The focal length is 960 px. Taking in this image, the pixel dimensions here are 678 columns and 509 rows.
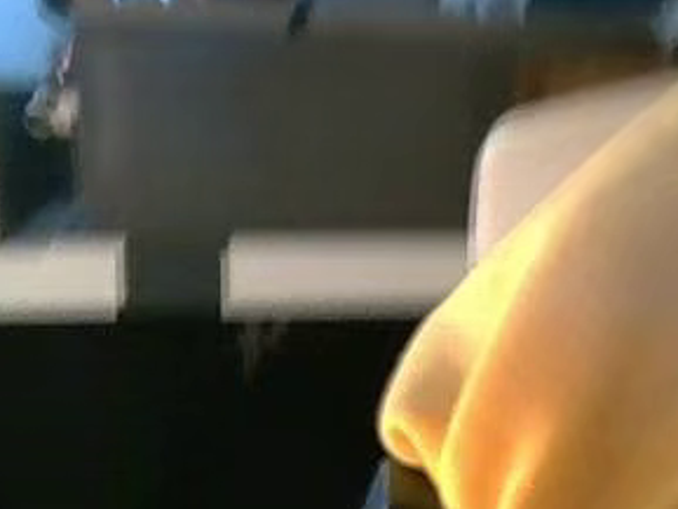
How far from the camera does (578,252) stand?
0.250 feet

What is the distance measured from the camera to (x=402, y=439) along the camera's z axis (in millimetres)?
85

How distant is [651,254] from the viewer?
0.07m

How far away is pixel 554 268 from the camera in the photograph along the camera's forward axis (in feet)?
0.25

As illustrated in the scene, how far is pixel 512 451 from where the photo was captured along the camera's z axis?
0.248ft

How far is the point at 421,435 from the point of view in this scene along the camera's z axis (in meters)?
0.08

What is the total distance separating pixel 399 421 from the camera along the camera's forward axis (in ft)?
0.28

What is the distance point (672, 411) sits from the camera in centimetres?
7.3
